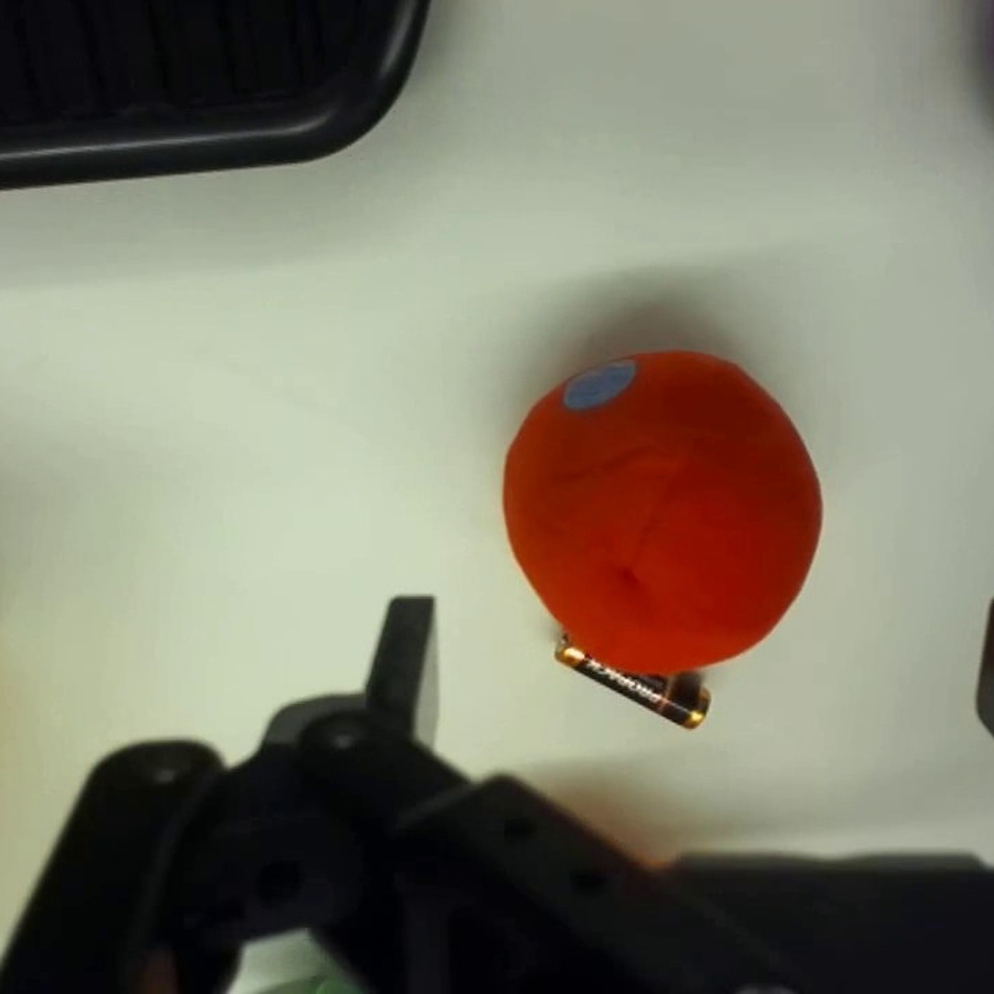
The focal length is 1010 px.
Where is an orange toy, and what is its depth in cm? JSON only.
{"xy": [660, 478], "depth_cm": 22.3}
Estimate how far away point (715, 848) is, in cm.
35.2
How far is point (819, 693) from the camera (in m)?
0.328
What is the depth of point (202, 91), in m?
0.260
